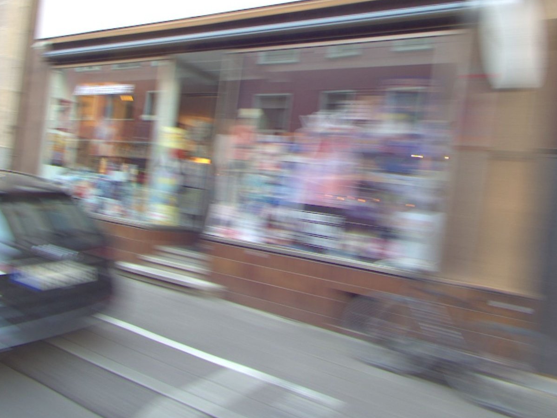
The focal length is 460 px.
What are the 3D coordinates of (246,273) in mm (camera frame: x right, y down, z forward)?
(-419, 808, 5994)

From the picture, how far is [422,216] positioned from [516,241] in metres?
1.02

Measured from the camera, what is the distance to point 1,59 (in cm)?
883

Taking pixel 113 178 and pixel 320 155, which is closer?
pixel 320 155

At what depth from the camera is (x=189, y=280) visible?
20.8 feet

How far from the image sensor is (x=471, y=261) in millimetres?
4709

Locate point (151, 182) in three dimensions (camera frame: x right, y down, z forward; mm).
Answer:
(-1981, -396, 7117)

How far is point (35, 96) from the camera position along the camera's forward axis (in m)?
8.97

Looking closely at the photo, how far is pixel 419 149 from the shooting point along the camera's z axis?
223 inches

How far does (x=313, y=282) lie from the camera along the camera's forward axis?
5.49 m

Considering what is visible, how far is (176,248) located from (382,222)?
335cm

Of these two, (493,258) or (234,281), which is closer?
(493,258)

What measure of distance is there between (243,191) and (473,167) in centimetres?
312

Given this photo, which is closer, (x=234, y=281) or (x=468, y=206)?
(x=468, y=206)

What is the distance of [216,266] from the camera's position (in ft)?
20.5

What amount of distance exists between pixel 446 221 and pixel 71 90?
7.50 meters

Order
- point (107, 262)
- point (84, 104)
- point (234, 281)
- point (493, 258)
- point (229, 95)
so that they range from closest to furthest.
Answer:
point (107, 262) → point (493, 258) → point (234, 281) → point (229, 95) → point (84, 104)

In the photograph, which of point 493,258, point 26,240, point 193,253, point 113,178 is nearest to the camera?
point 26,240

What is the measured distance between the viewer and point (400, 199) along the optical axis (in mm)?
5712

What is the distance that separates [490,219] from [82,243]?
3.86m

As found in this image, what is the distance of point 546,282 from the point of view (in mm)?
4712

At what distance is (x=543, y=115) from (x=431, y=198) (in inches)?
58.9

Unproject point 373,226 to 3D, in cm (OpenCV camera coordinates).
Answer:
(118, 22, 574)
